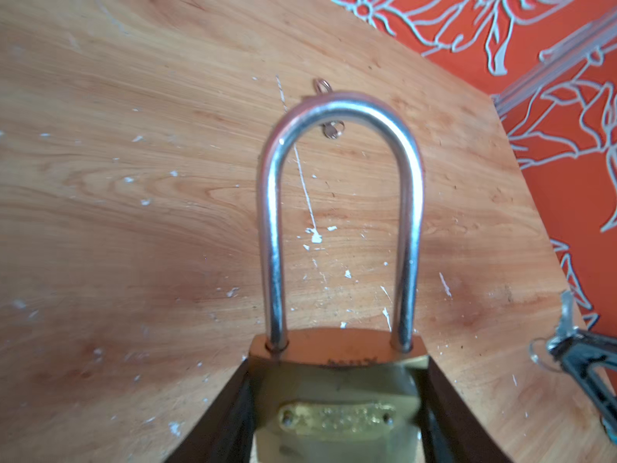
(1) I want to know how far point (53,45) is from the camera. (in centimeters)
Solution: Somewhere near 19.4 cm.
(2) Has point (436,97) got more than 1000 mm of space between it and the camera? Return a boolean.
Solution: false
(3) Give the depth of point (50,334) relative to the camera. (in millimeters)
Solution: Looks like 150 mm.
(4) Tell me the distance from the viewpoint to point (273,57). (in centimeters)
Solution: Looks like 28.8 cm.
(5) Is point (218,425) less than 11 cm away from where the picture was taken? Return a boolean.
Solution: true
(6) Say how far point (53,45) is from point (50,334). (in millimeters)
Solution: Somewhere around 180 mm.
